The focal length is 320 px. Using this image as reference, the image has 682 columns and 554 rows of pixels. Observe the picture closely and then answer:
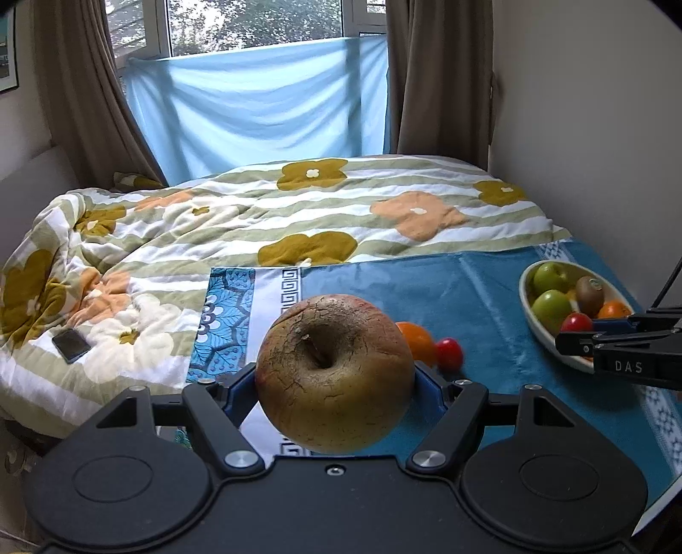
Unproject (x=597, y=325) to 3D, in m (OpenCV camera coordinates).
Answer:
(0.210, 0.024, 0.190)

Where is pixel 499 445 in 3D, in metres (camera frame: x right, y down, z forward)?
(0.038, 0.035, 0.062)

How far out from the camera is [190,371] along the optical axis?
12.52 inches

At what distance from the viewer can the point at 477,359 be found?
321 millimetres

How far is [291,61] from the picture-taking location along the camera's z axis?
1.21 m

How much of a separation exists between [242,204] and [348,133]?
807 mm

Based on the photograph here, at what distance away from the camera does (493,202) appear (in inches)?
38.74

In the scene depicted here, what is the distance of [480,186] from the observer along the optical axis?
1.09 metres

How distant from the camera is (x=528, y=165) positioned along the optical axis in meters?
1.13

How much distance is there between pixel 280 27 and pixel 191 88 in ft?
1.74

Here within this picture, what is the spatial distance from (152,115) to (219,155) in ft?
1.46

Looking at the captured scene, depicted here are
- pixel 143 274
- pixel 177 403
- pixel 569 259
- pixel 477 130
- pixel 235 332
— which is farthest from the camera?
pixel 477 130

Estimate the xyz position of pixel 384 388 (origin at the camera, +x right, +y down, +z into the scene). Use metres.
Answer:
(0.018, 0.034, 0.112)

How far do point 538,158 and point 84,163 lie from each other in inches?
86.06

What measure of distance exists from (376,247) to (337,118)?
3.313 ft

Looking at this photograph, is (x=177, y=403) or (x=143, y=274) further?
(x=143, y=274)

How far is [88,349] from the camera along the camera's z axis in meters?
0.58

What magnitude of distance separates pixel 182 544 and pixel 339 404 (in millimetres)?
77

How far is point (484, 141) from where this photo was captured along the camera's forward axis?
4.448 feet

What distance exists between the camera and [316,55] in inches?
47.67

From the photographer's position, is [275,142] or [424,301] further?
[275,142]

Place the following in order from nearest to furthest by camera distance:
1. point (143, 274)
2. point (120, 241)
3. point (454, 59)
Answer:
point (143, 274) < point (120, 241) < point (454, 59)

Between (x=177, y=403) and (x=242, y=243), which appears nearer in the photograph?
(x=177, y=403)
